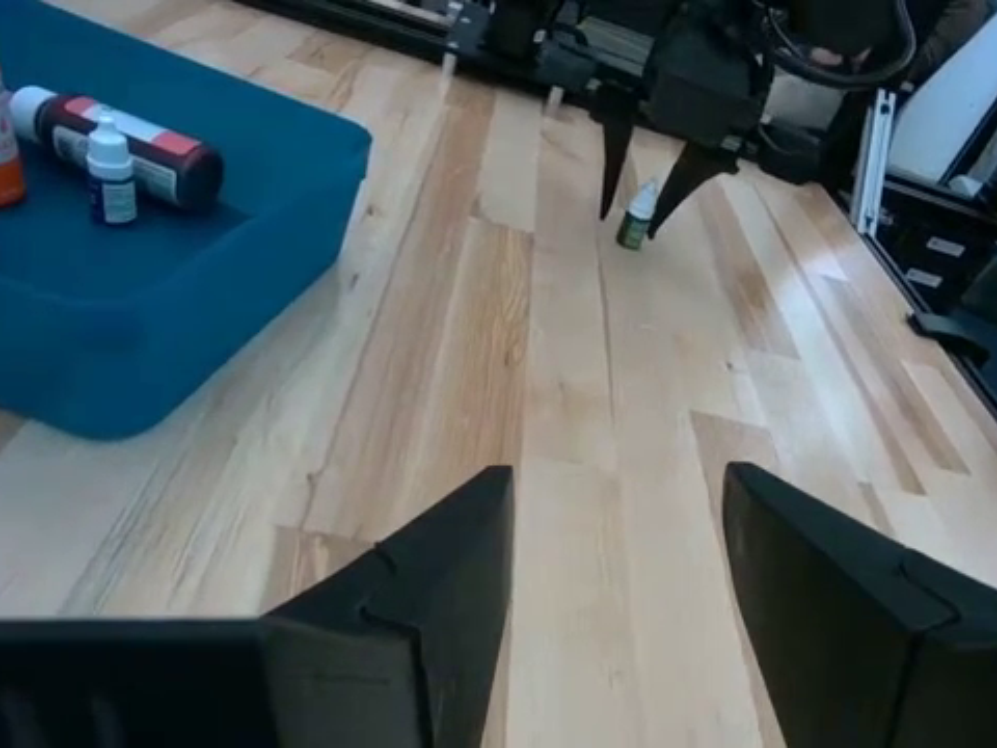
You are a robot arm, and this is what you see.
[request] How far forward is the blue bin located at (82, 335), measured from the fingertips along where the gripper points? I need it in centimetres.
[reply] Roughly 8.9 cm.
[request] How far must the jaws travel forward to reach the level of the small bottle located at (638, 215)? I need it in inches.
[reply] Roughly 14.8 in.
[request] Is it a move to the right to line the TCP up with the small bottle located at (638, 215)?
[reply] Yes.
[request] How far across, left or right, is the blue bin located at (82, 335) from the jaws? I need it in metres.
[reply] Left by 0.150 m.
